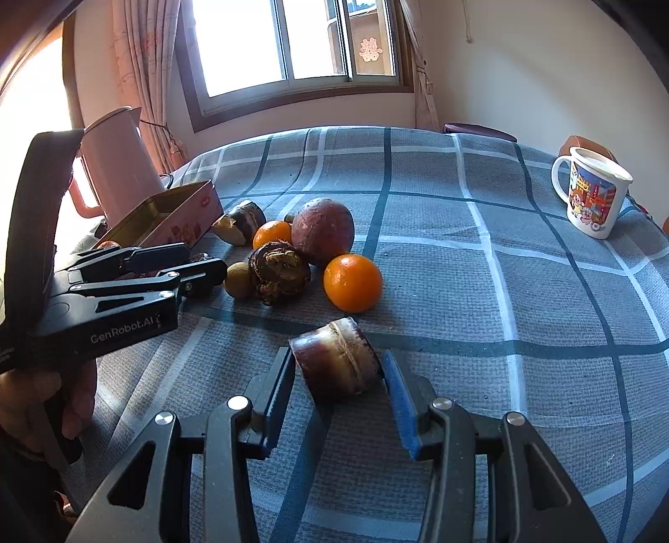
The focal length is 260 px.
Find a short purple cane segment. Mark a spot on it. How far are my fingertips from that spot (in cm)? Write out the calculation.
Where the fingertips would meet: pixel (339, 358), depth: about 12.9 cm
Short purple cane segment: pixel (337, 361), depth: about 10.5 cm
Ahead = object depth - fingertip depth = 10.5 - 12.9 = -2.4 cm
Right of the fingertips: about -0.1 cm
Down from the fingertips: about -0.5 cm
Distance = sqrt(ahead^2 + right^2 + down^2) = sqrt((-2.4)^2 + (-0.1)^2 + (-0.5)^2) = 2.5 cm
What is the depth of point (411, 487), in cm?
8.7
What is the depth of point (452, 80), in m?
1.60
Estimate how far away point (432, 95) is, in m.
1.83
